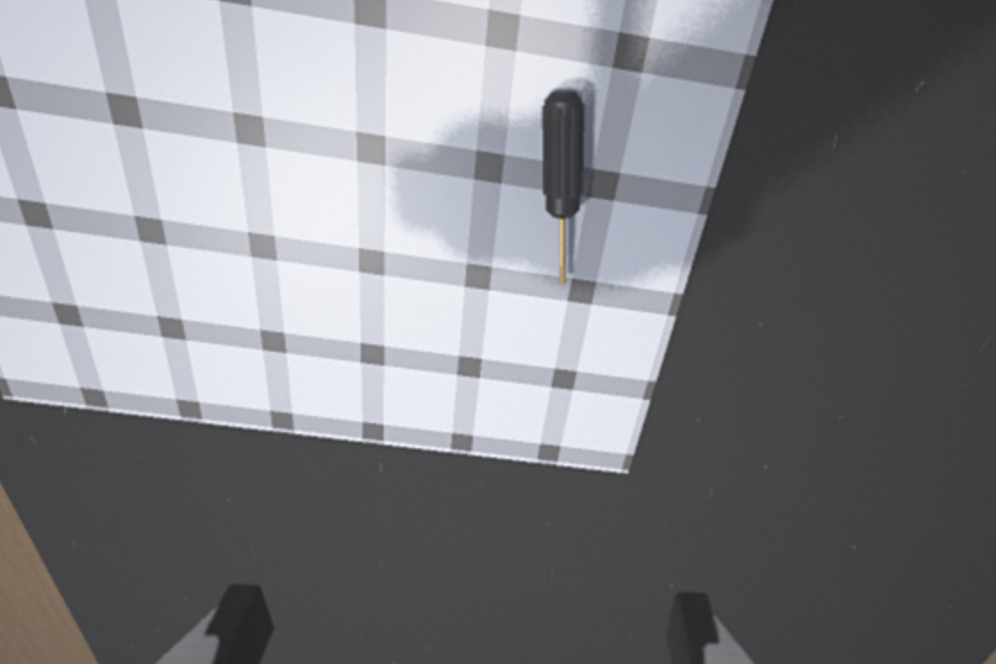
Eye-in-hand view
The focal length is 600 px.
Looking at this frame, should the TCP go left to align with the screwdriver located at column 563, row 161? No.
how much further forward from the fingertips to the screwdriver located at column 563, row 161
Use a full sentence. The remaining forward travel before the fingers are even with the screwdriver located at column 563, row 161 is 21.5 cm.
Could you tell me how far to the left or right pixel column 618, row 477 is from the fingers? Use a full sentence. The left-right offset of pixel column 618, row 477 with respect to the end effector is 6.5 cm to the right.
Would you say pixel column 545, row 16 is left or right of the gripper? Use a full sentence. In this image, pixel column 545, row 16 sits on the gripper's right.
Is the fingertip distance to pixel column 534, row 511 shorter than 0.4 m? Yes.
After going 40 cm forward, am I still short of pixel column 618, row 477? No.
